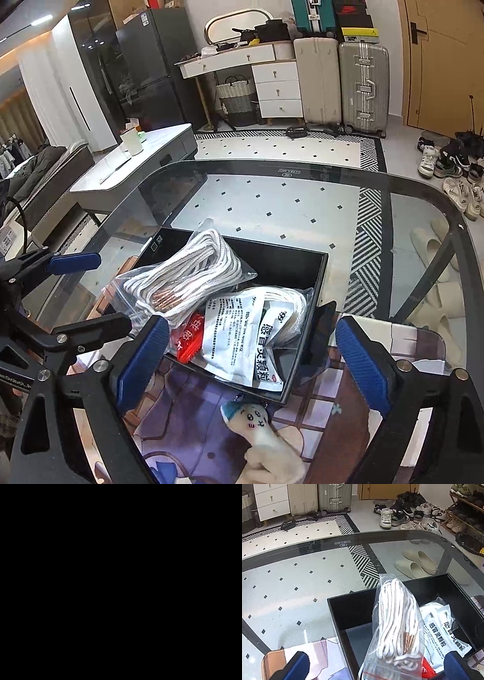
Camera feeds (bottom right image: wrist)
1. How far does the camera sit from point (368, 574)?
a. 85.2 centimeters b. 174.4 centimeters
a
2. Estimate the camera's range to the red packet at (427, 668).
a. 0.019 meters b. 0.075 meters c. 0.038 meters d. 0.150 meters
d
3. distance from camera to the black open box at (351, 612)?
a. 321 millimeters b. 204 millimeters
b
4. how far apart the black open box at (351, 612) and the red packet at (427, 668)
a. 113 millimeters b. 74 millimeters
a
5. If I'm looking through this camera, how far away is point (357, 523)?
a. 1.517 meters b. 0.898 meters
a
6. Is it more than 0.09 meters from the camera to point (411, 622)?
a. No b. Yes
b
